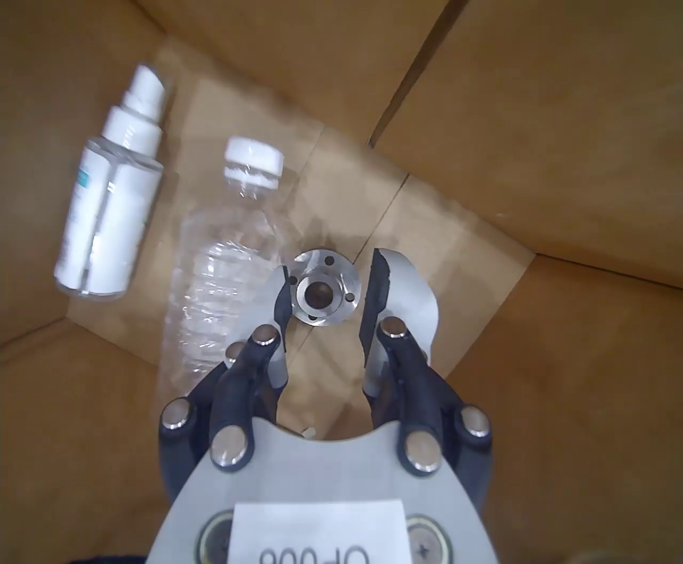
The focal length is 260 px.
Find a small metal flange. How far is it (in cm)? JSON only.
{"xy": [320, 294], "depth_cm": 17.9}
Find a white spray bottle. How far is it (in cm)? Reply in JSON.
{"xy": [109, 213], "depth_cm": 14.3}
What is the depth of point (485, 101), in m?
0.07
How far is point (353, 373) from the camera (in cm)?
20.1
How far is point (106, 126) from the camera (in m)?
0.14
